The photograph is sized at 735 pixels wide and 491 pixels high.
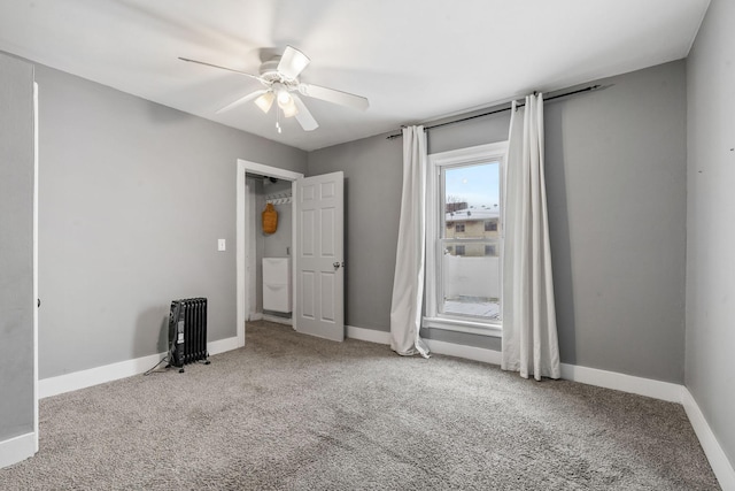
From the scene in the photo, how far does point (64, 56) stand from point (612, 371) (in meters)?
4.85

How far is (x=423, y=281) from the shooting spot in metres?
3.79

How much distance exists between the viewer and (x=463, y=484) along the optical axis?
165 centimetres

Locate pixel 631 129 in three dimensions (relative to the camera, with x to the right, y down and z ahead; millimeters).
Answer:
(2080, -915, 2699)

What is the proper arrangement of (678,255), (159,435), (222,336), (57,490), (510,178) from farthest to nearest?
(222,336), (510,178), (678,255), (159,435), (57,490)

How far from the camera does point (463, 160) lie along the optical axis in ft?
12.0

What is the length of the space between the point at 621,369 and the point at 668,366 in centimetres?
30

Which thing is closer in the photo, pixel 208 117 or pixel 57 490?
pixel 57 490

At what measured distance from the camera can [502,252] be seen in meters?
3.41

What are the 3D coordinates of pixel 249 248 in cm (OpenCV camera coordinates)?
(-196, 6, 570)

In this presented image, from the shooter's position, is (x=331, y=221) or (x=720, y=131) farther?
(x=331, y=221)

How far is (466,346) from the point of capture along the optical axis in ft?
11.7

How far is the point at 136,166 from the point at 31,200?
137 cm

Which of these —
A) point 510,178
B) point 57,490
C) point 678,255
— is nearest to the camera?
point 57,490

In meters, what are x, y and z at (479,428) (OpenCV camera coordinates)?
(0.71, 1.16, 2.18)

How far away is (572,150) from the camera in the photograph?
9.70 feet

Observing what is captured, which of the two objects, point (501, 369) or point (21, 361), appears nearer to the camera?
point (21, 361)

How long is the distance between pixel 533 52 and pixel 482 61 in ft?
1.14

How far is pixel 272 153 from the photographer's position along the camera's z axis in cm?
441

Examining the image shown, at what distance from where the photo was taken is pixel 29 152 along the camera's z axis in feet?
6.23

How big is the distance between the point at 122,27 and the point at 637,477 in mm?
3895

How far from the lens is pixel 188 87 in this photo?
2992mm

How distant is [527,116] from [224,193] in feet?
10.5
